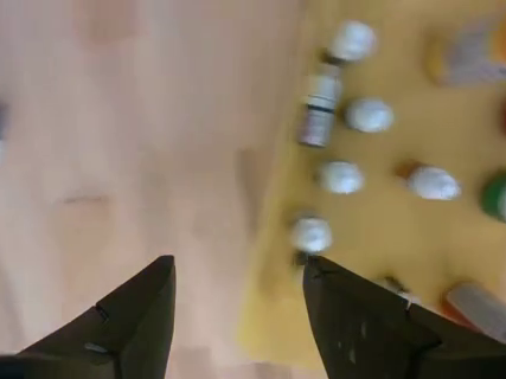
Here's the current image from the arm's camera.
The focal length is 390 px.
<question>Looking at the gripper, is the small vial seen at column 370, row 117 off to its left or its right? Answer in a sentence.</question>
<answer>To line up with the small vial seen at column 370, row 117, the gripper must shift right.</answer>
<question>Lateral offset, tool tip to the cap seen at column 353, row 43, in millimetres? Answer in a sentence.</question>
<answer>The left/right displacement of the cap seen at column 353, row 43 relative to the tool tip is 62 millimeters to the right.</answer>
<question>Find how much the small vial seen at column 370, row 117 is above or below the end effector axis, per the wrist camera. (in millimetres) Answer in a sentence.</question>
<answer>In the gripper frame, the vertical correction needed to align with the small vial seen at column 370, row 117 is 30 millimeters up.</answer>
<question>For pointing straight at the cap seen at column 353, row 43, is the needed shift up or down in the camera frame? Answer in a sentence.</question>
<answer>In the wrist camera image, pointing straight at the cap seen at column 353, row 43 requires the gripper to move up.</answer>
